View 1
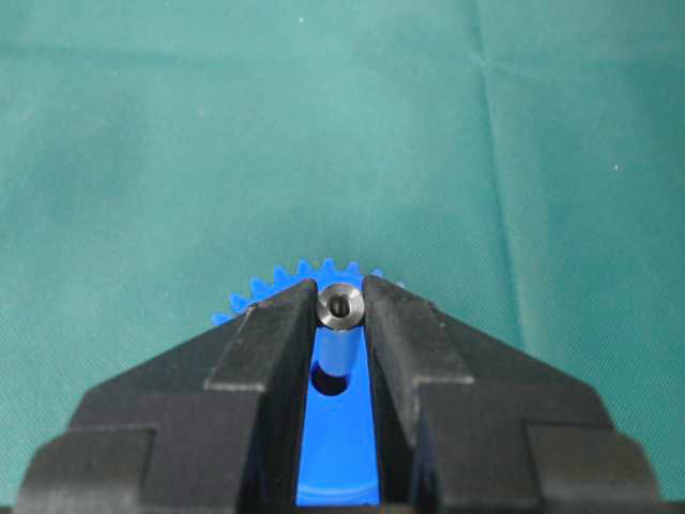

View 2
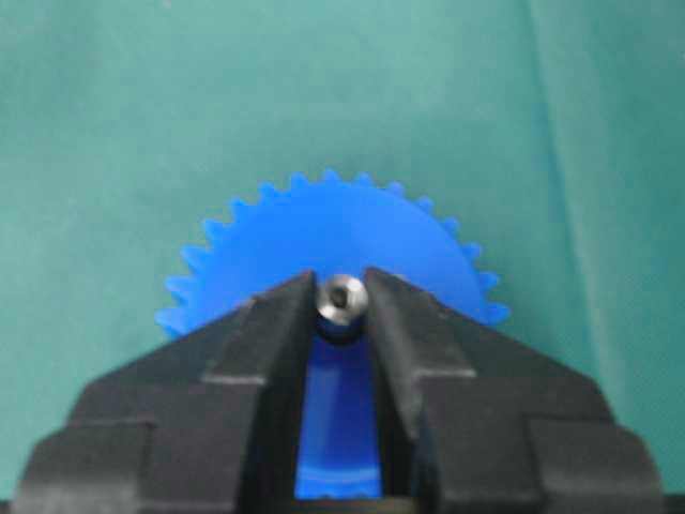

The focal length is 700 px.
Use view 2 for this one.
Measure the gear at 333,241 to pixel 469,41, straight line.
4 inches
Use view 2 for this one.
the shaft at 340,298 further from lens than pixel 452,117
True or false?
False
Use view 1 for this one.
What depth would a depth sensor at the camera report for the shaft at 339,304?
The depth is 6 inches.
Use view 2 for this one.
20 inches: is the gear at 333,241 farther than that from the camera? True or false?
False
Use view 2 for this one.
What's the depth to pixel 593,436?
Depth: 3 inches.
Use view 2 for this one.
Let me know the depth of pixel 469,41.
I'd say 9 inches.
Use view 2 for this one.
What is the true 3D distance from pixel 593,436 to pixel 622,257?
Straight line: 6 inches.
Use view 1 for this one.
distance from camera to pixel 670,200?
11 inches.
